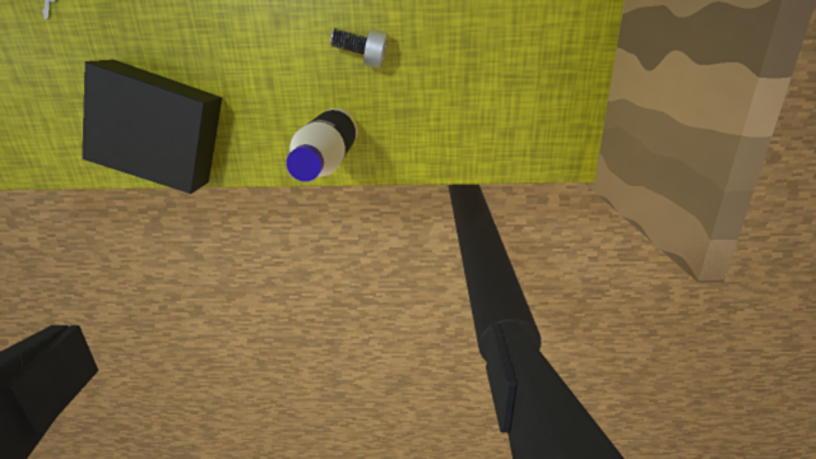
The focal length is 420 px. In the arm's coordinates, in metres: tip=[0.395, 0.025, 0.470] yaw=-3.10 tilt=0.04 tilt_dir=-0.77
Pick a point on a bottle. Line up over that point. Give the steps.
Bottle: at (321, 144)
Going straight down, the gripper lands at: (391, 107)
Error right in the image ≈ -0.055 m
Error up in the image ≈ -0.014 m
Image right, in the arm's axes = (cos(yaw), sin(yaw)) = (cos(-3.10), sin(-3.10)) = (-0.999, -0.042)
Image up, in the arm's axes = (-sin(yaw), cos(yaw)) = (0.042, -0.999)
Move = error right · image right + error up · image up = -0.055 · (-0.999, -0.042) + (-0.014) · (0.042, -0.999) = (0.054, 0.016) m
Target = tip + move = (0.395, 0.025) + (0.054, 0.016) = (0.449, 0.041) m
Distance to move = √(0.054² + 0.016²) = 0.056 m
Lined up before the move (within 0.02 m)? 0.056 ≥ 0.02, so no
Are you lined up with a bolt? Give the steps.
Bolt: at (362, 45)
Going straight down, the gripper lands at: (391, 107)
Error right in the image ≈ -0.027 m
Error up in the image ≈ 0.067 m
Image right, in the arm's axes = (cos(yaw), sin(yaw)) = (cos(-3.10), sin(-3.10)) = (-0.999, -0.042)
Image up, in the arm's axes = (-sin(yaw), cos(yaw)) = (0.042, -0.999)
Move = error right · image right + error up · image up = -0.027 · (-0.999, -0.042) + 0.067 · (0.042, -0.999) = (0.030, -0.066) m
Target = tip + move = (0.395, 0.025) + (0.030, -0.066) = (0.425, -0.041) m
Distance to move = √(0.030² + (-0.066)²) = 0.072 m
Lined up (within 0.02 m)? 0.072 ≥ 0.02, so no
